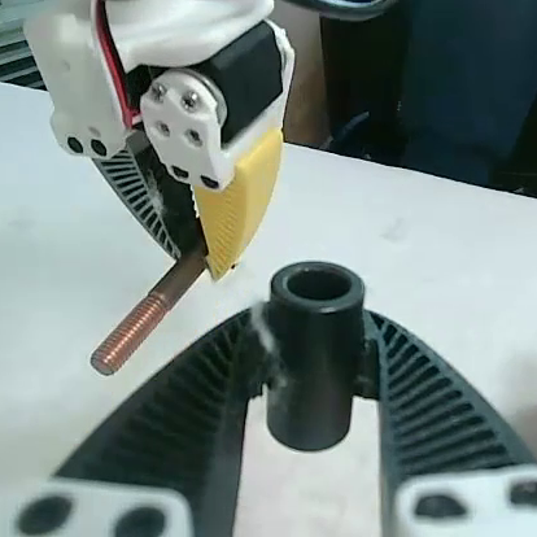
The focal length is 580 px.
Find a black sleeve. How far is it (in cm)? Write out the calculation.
Pixel: (314, 362)
Endpoints: (306, 262), (316, 451)
Size in pixels = sqrt((316 - 306)**2 + (451 - 262)**2) = 189 px
Actual size ~ 4.2 cm
Depth = focal length * actual size / size in pixels = 580 * 4.2 / 189 = 12.9 cm
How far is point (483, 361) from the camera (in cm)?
30.4
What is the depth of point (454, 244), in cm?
39.3
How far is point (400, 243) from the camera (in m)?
0.393
